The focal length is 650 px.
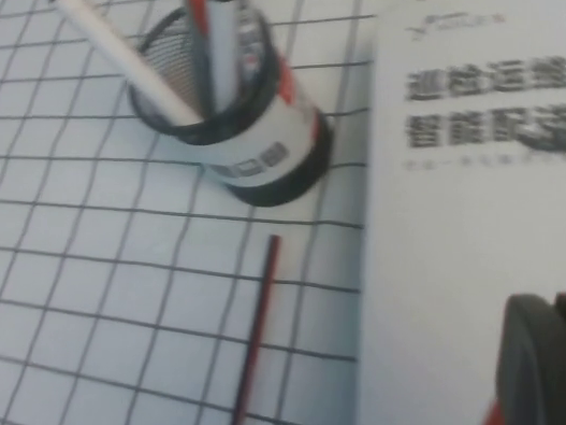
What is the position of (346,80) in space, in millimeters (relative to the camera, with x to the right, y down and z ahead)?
(43, -91, 444)

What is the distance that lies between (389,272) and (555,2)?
0.163 meters

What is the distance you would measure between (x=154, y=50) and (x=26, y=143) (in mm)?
211

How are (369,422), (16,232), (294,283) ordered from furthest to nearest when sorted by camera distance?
(16,232) > (294,283) > (369,422)

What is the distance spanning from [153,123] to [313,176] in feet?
0.340

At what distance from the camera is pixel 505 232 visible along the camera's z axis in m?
0.289

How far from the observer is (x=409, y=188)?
1.040 feet

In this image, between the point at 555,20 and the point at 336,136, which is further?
the point at 336,136

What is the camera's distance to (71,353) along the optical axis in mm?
442

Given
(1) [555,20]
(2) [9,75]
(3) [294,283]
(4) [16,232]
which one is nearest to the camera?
(1) [555,20]

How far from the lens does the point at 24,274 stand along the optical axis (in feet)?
1.612

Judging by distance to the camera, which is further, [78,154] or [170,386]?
[78,154]

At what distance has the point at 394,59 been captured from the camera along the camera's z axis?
1.164 ft

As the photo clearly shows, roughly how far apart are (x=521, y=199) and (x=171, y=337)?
0.760 ft

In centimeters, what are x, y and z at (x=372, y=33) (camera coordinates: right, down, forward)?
(6.2, -12.4, 45.2)

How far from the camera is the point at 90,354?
0.435 meters

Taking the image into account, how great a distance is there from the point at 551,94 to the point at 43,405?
1.180 feet

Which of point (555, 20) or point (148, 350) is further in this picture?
point (148, 350)

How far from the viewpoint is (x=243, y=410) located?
14.42 inches

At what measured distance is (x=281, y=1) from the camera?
1.678 feet

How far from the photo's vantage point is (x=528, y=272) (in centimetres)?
27.7

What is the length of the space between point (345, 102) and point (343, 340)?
0.163 m

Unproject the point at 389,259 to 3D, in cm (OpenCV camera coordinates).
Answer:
(5.0, 2.2, 30.5)
